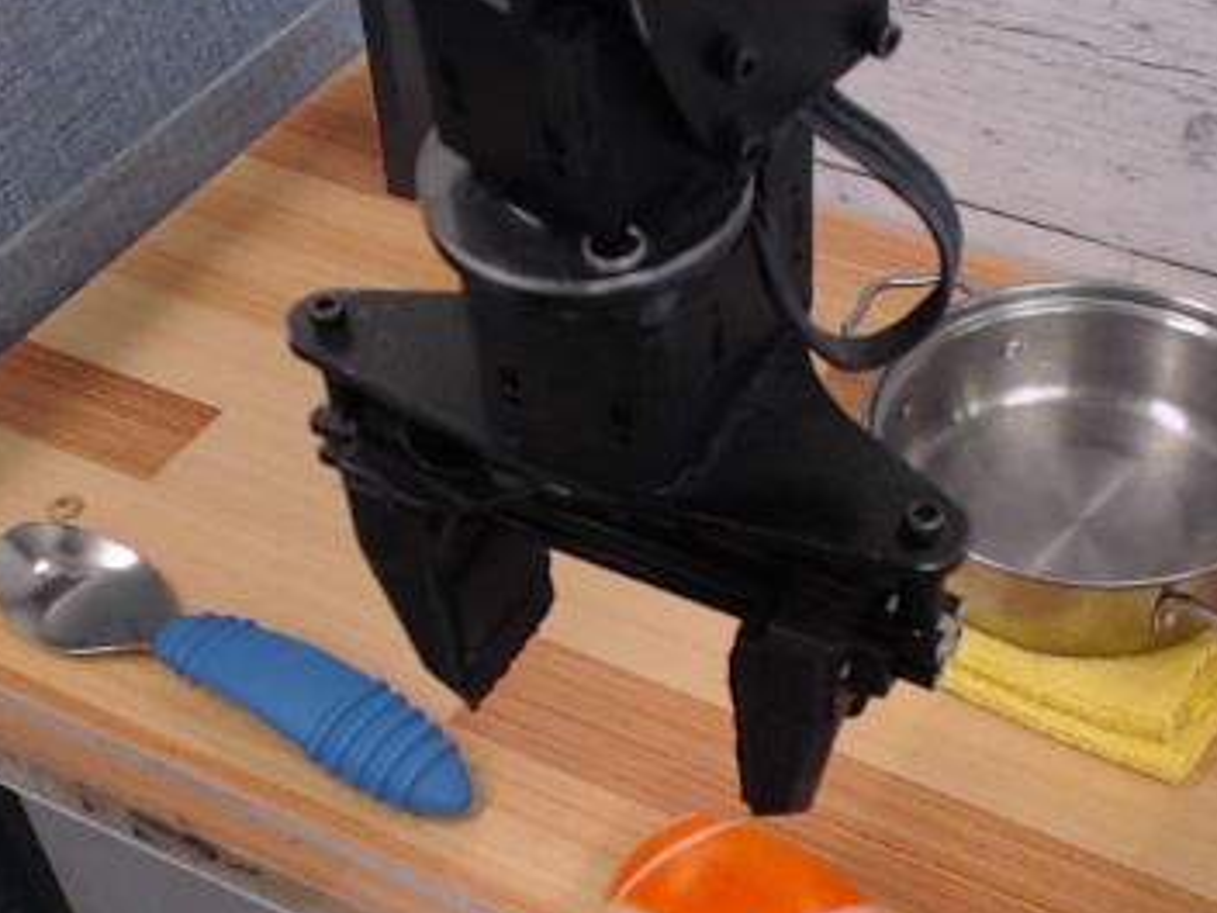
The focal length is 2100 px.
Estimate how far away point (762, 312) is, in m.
0.283
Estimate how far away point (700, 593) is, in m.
0.298
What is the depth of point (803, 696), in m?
0.287
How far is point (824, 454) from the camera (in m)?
0.280
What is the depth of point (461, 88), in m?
0.237
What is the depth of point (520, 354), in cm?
26.5
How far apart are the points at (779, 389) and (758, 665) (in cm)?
3.8
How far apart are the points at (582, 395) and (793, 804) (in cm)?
7.8
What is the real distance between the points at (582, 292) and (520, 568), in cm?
10.4
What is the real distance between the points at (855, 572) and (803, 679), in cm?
1.6
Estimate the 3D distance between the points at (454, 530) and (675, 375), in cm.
6.3
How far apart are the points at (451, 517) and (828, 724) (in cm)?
6.3
